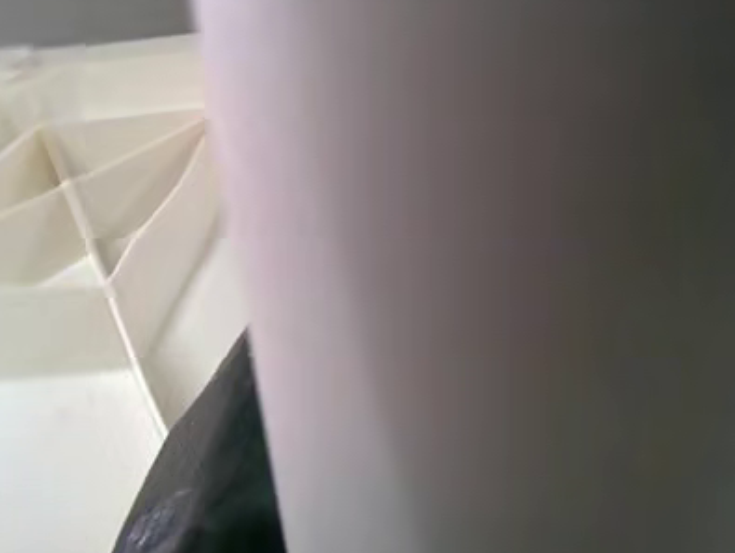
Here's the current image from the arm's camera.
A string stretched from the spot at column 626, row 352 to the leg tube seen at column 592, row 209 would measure 1.1 centimeters.
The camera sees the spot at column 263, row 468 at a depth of 6.5 centimeters.
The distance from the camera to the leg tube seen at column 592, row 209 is 4.5 centimeters.
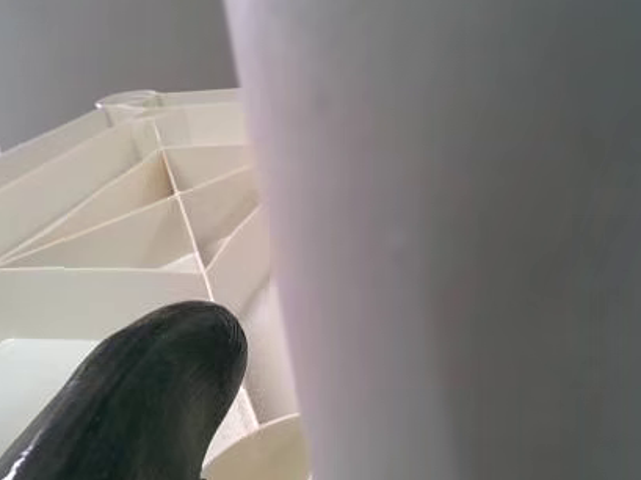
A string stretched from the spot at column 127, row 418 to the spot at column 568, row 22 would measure 5.7 centimeters.
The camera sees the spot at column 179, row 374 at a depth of 7.8 centimeters.
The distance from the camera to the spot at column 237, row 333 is 9.5 centimeters.
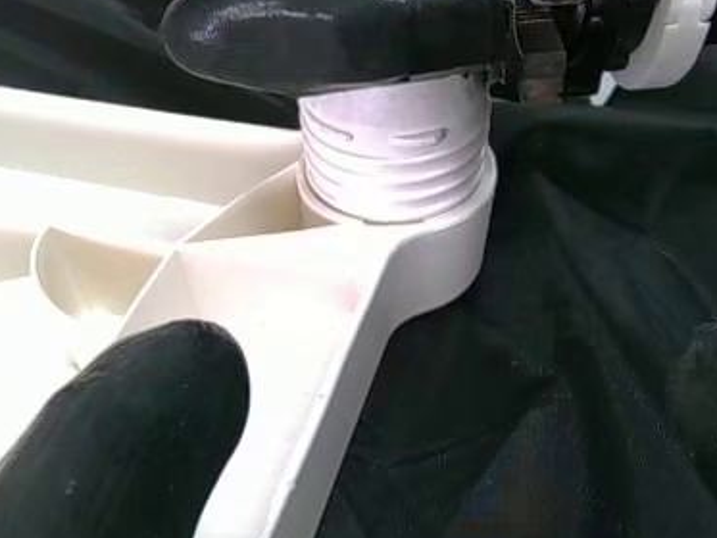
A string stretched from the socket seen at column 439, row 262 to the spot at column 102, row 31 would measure 20.6 centimeters.
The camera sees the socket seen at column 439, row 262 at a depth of 21.1 centimeters.
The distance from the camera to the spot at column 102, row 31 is 33.7 centimeters.
